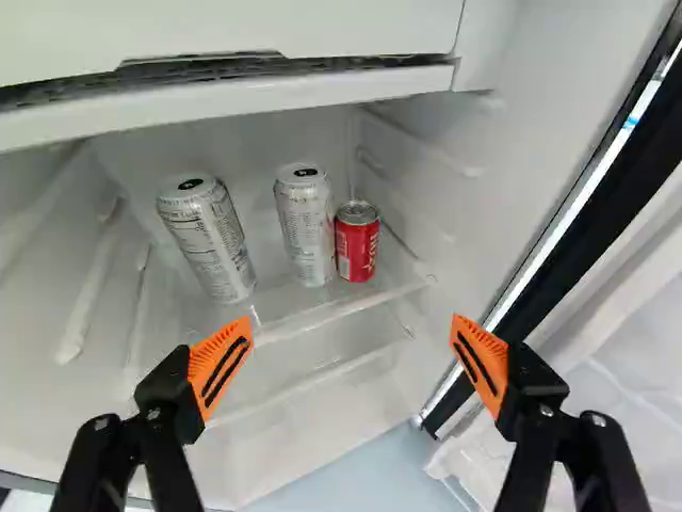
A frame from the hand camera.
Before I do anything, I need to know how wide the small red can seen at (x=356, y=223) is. 5.3 centimeters.
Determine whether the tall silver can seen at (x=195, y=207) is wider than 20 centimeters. No.
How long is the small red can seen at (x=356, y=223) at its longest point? 10.7 centimeters.
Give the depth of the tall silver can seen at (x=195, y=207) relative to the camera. 23.8 centimeters.
